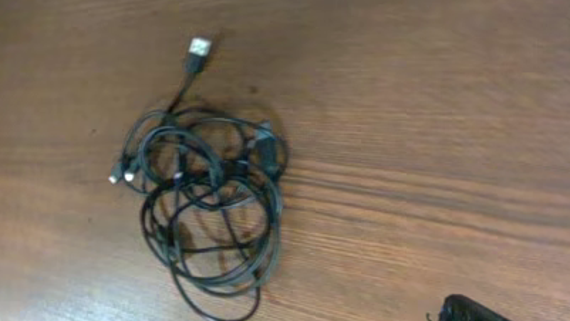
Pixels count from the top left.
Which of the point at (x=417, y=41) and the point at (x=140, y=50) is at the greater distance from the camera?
point at (x=140, y=50)
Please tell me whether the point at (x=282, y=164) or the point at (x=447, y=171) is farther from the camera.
point at (x=282, y=164)
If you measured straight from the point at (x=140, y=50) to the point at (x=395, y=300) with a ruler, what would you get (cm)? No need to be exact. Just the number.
31
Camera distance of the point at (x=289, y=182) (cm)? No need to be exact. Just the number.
35
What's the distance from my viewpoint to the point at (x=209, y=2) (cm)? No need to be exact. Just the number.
40
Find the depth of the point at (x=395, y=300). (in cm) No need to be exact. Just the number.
31
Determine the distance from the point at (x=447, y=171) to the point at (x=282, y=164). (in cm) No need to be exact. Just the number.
11
